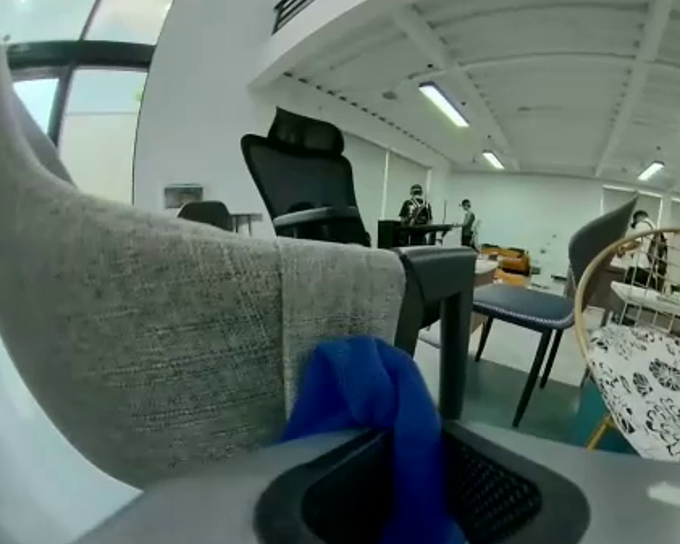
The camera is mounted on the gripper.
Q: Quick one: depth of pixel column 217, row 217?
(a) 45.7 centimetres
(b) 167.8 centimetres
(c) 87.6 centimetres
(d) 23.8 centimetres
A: b
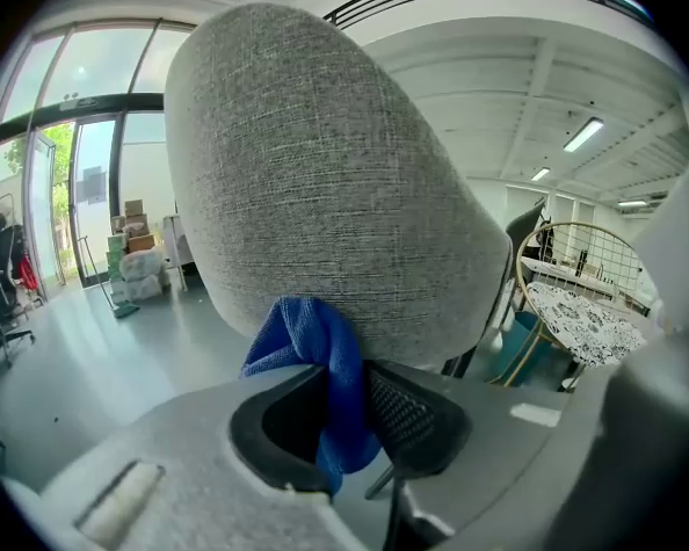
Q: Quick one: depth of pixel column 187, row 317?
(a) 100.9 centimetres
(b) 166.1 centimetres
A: a
